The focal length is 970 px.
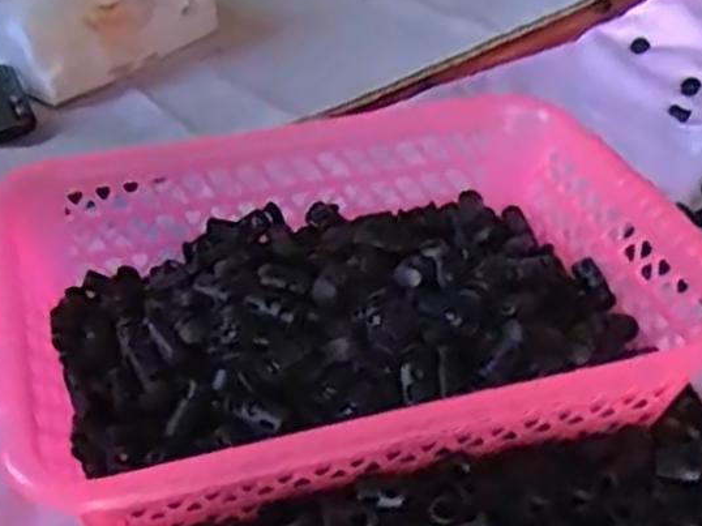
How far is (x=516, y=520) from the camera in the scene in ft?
1.230

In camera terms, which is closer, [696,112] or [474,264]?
[474,264]

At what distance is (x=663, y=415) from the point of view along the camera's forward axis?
446 millimetres

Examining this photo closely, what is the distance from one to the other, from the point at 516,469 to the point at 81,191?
0.821ft

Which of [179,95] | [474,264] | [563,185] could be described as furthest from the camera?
[179,95]

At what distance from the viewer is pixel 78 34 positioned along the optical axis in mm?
656

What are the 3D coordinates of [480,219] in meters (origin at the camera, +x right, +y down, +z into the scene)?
(0.069, -0.023, 0.534)

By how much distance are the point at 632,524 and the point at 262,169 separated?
24.9 cm

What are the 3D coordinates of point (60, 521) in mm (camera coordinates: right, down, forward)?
(-117, 105, 379)

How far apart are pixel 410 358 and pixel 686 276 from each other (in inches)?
5.21

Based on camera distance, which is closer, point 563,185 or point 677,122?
point 563,185

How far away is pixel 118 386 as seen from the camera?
1.303 feet

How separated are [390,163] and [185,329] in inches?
6.78

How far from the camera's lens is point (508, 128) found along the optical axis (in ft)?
1.742

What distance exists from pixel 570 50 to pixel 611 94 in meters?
0.060

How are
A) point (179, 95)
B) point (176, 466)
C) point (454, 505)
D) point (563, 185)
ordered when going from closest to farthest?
point (176, 466) < point (454, 505) < point (563, 185) < point (179, 95)

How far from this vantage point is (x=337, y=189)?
0.522 meters

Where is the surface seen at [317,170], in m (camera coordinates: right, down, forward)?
(-0.018, -0.049, 0.516)

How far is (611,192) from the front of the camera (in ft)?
1.608

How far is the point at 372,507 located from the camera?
0.377 m

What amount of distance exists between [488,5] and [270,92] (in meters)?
0.249

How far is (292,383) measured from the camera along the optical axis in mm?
391

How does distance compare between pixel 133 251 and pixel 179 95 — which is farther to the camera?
pixel 179 95
